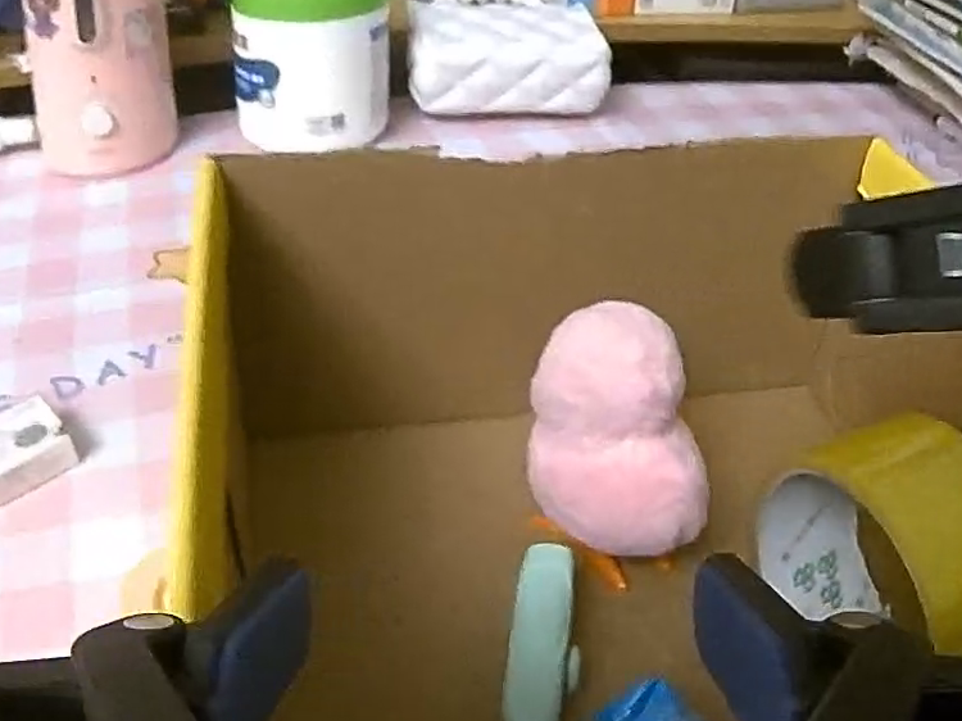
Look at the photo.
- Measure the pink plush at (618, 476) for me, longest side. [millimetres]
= 79
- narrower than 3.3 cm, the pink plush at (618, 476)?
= no
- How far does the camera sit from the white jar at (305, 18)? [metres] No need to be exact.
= 0.51
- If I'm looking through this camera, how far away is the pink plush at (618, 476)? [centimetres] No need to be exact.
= 29
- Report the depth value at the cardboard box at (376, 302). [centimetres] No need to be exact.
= 33
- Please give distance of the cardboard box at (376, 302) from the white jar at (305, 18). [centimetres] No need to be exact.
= 25
